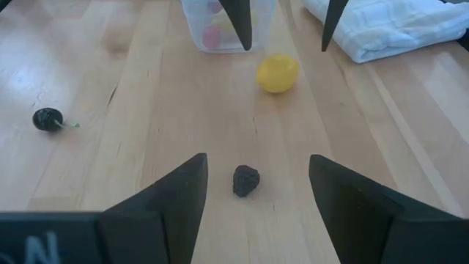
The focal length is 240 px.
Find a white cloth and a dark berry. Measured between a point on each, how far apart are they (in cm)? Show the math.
White cloth: at (386, 28), depth ≈ 30.2 cm
Dark berry: at (246, 177), depth ≈ 20.9 cm
Offset in the image plane ≈ 25.1 cm
Depth offset = 30.2 - 20.9 = 9.3 cm
Straight-line distance = sqrt(offset in the image plane^2 + depth offset^2) = sqrt(25.1^2 + 9.3^2) = 26.8 cm
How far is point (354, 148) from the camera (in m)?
0.240
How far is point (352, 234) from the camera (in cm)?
7.3
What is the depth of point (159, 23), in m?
0.375
